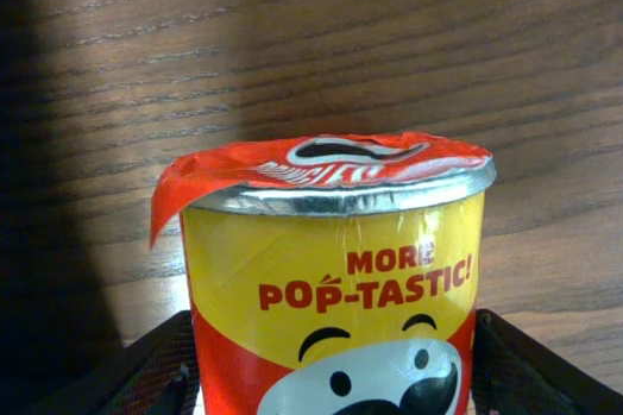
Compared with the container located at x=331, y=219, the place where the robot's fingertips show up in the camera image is lower.
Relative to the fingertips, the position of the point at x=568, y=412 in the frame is lower.
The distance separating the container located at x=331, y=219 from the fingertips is 4.6 cm.
